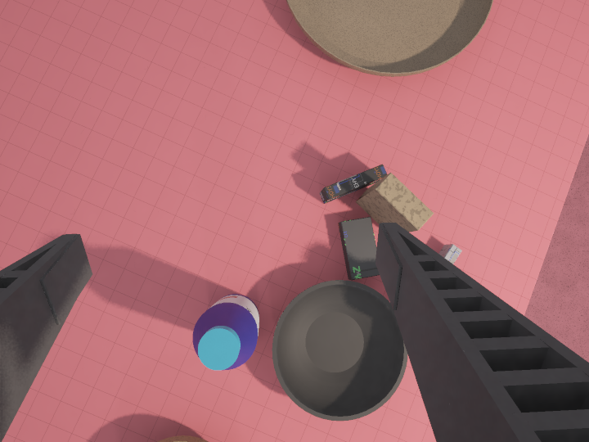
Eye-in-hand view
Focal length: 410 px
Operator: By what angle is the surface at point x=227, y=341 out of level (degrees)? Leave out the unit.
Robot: 0
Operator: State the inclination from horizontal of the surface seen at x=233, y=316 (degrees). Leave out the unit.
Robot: 66
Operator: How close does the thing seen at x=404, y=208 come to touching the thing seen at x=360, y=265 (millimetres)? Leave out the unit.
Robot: 5
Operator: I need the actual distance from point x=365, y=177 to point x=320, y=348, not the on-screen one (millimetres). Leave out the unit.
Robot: 196
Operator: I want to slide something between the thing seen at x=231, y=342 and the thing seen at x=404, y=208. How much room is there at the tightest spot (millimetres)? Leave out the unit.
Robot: 164
